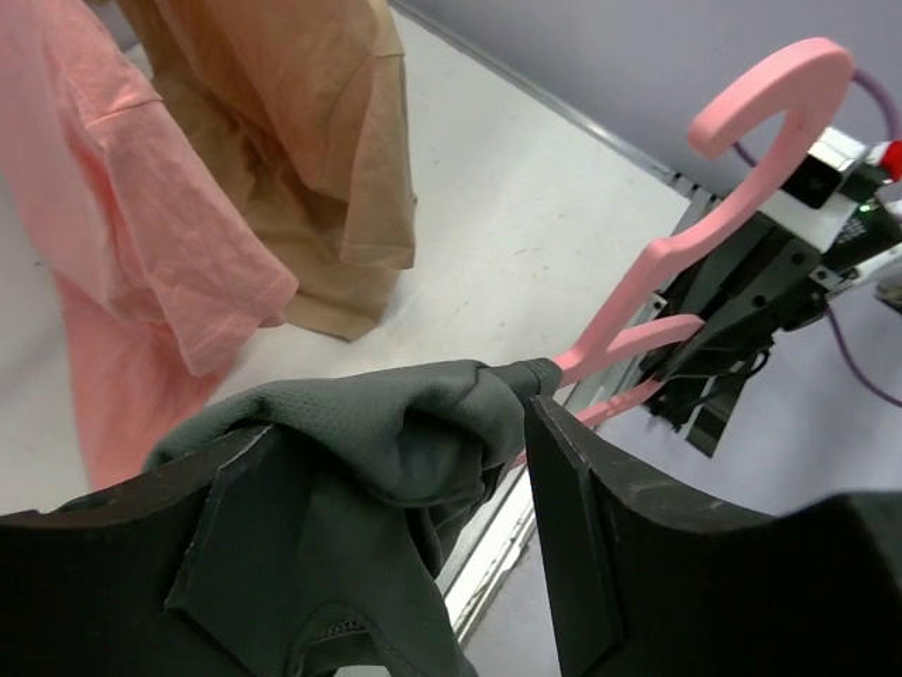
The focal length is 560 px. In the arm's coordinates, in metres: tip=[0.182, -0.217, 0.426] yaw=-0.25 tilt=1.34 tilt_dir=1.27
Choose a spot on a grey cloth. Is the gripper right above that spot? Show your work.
Grey cloth: at (420, 440)
Where the gripper would land: (420, 405)
Gap right in the image ≈ 0.002 m
Gap up in the image ≈ -0.007 m
Image right, in the arm's axes = (cos(yaw), sin(yaw)) = (cos(-0.25), sin(-0.25)) = (0.969, -0.247)
Image up, in the arm's axes = (-sin(yaw), cos(yaw)) = (0.247, 0.969)
Move = gap right * image right + gap up * image up = 0.002 * (0.969, -0.247) + (-0.007) * (0.247, 0.969) = (0.000, -0.007) m
Target = tip + move = (0.182, -0.217) + (0.000, -0.007) = (0.182, -0.224) m
Length of the move = sqrt(0.000^2 + (-0.007)^2) = 0.007 m
Lined up (within 0.02 m)? 0.007 < 0.02, so yes
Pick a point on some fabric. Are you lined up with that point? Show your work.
Fabric: at (283, 90)
Where the gripper would land: (420, 405)
Gap right in the image ≈ -0.092 m
Gap up in the image ≈ 0.340 m
Image right, in the arm's axes = (cos(yaw), sin(yaw)) = (cos(-0.25), sin(-0.25)) = (0.969, -0.247)
Image up, in the arm's axes = (-sin(yaw), cos(yaw)) = (0.247, 0.969)
Move = gap right * image right + gap up * image up = -0.092 * (0.969, -0.247) + 0.340 * (0.247, 0.969) = (-0.005, 0.352) m
Target = tip + move = (0.182, -0.217) + (-0.005, 0.352) = (0.177, 0.135) m
Length of the move = sqrt((-0.005)^2 + 0.352^2) = 0.352 m
Lined up (within 0.02 m)? 0.352 >= 0.02, so no
